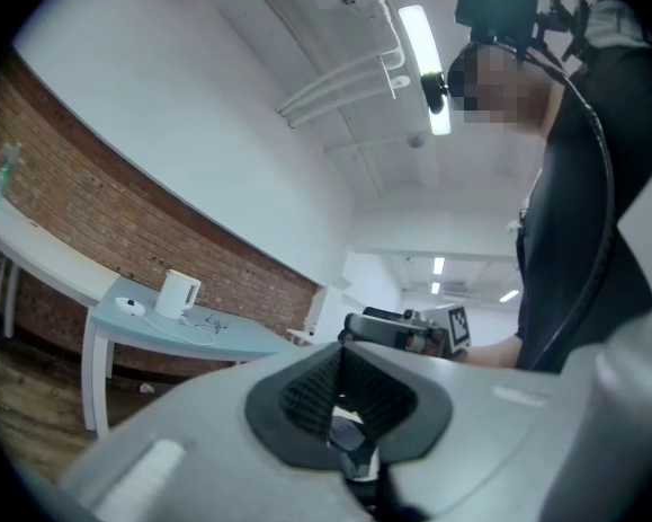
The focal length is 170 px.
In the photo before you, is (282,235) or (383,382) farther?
(282,235)

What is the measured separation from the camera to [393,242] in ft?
7.16

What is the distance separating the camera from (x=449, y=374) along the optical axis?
0.05m

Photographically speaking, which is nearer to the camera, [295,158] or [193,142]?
[193,142]

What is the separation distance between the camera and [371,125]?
1.65 metres

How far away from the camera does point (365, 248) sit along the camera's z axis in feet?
7.83

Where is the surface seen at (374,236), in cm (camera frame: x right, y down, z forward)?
(70.0, -35.9, 237.8)

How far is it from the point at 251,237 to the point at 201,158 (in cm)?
75.4

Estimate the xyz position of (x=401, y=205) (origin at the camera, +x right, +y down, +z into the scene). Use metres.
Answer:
(1.138, -0.835, 2.359)

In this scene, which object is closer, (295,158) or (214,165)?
(214,165)

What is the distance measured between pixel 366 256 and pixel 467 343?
3418mm

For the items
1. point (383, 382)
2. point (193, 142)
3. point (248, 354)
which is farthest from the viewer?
point (193, 142)

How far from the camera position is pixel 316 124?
1.77 m

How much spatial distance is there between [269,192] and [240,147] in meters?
0.48

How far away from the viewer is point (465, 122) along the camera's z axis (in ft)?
3.90

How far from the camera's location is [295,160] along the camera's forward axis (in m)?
1.71

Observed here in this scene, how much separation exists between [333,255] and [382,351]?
7.807 ft

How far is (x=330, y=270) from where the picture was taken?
2.42m

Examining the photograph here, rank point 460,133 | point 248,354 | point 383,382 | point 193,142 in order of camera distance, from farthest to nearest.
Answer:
point 460,133 → point 193,142 → point 248,354 → point 383,382

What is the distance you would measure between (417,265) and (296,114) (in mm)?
4431

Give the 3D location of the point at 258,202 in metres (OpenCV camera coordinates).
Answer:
(-0.612, -0.527, 1.430)

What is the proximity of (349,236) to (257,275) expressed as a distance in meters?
1.53

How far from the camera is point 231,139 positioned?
112.0cm
